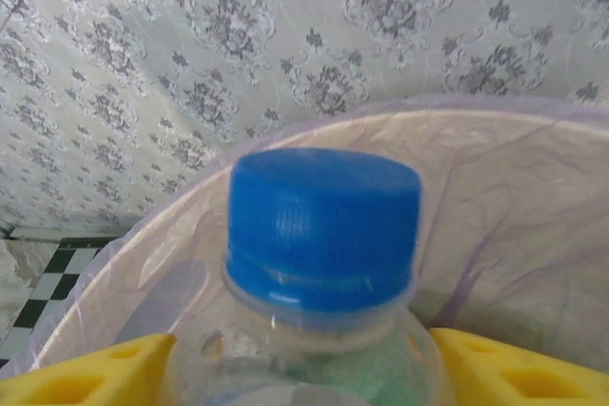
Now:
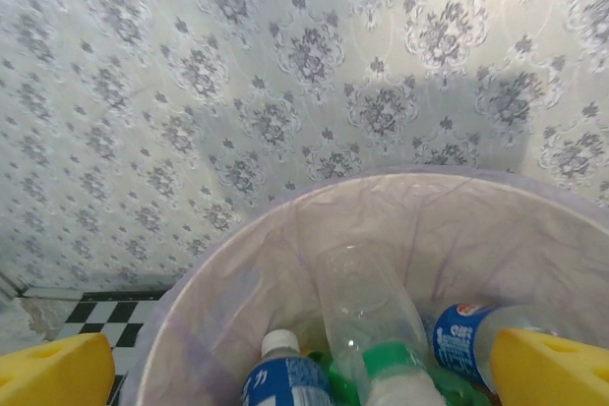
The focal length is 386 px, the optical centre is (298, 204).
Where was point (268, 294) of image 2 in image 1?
[216, 299]
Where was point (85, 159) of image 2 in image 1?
[10, 88]
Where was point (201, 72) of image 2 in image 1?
out of view
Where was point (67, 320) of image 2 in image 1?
[46, 269]
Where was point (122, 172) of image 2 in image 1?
[60, 103]
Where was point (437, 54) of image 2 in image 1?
out of view
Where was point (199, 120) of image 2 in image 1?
[132, 26]
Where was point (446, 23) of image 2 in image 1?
out of view
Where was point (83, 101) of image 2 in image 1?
out of view
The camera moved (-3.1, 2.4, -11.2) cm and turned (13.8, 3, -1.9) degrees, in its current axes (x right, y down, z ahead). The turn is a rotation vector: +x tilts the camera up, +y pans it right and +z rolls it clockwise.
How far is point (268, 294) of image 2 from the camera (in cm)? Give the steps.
In image 1: (216, 299)
Lens distortion: small
Corrected for the turn = (216, 299) rotated by (-13.8, -3, 1.9) degrees = (180, 405)
Parallax in y = 405 - 294 = 111 px
Pixels from centre = 405 - 204 = 201 px
Depth = (focal length * move down - pixels from centre * move ahead) / parallax = (386 * 2.4 - 201 * (-11.2)) / 111 = (926.4 - (-2251.2)) / 111 = 3177.6 / 111 = 28.6 cm
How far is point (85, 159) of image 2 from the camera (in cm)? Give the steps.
In image 1: (10, 88)
Lens distortion: small
Corrected for the turn = (10, 88) rotated by (-13.8, -3, 1.9) degrees = (-6, 172)
Parallax in x = -6 - 85 = -91 px
Pixels from centre = -6 - 298 = -304 px
Depth = (focal length * move right - pixels from centre * move ahead) / parallax = (386 * (-3.1) - (-304) * (-11.2)) / (-91) = (-1196.6 - 3404.8) / (-91) = -4601.4 / (-91) = 50.6 cm
